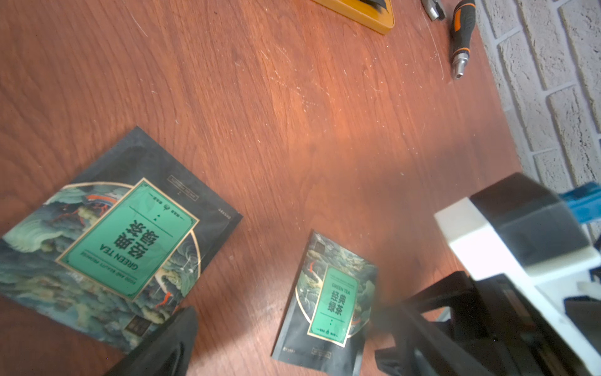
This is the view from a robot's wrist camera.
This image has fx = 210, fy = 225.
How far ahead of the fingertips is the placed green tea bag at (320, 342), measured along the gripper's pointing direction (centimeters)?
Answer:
3.7 cm
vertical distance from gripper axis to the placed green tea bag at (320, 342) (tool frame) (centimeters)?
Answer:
Down by 8.6 cm
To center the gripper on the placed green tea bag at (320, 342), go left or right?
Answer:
Right
